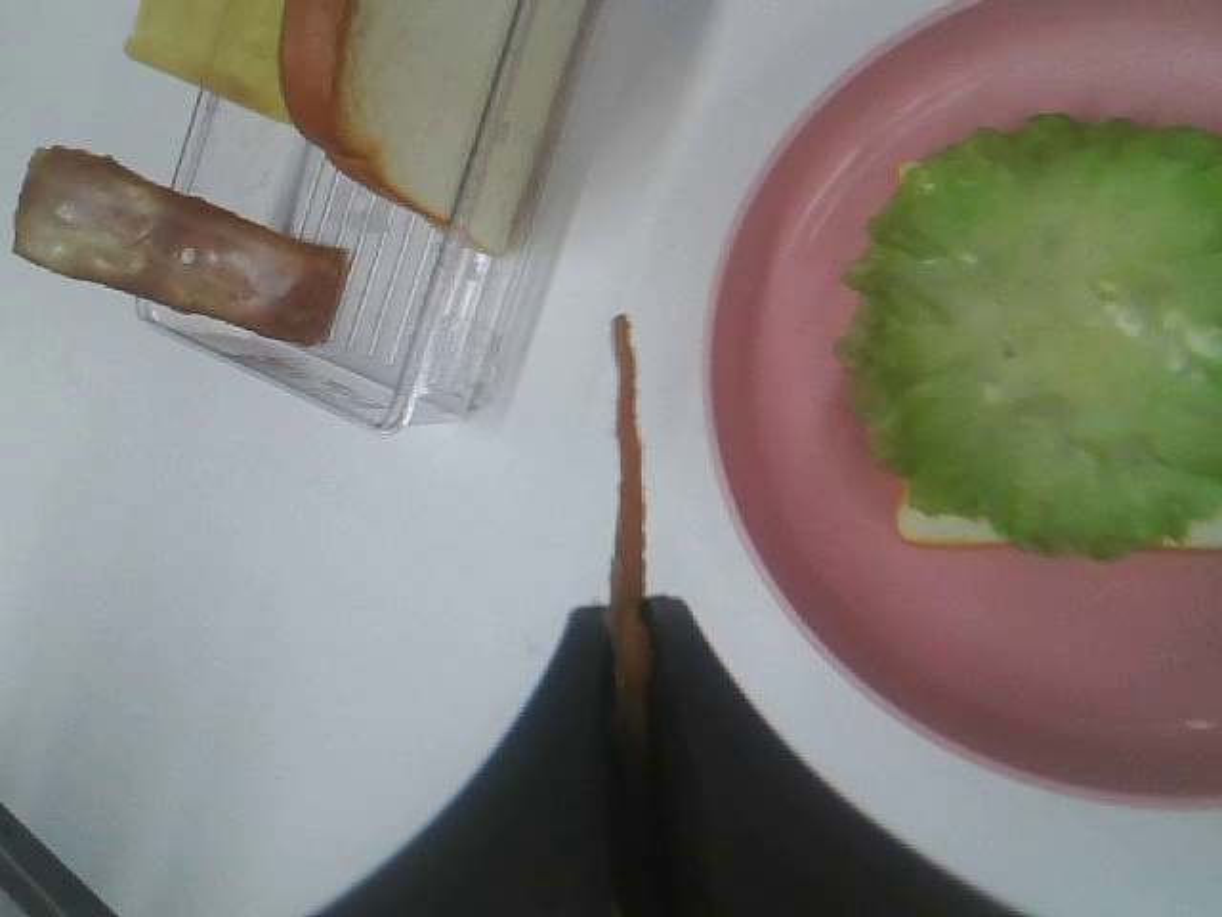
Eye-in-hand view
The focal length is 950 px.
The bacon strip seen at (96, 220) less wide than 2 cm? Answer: no
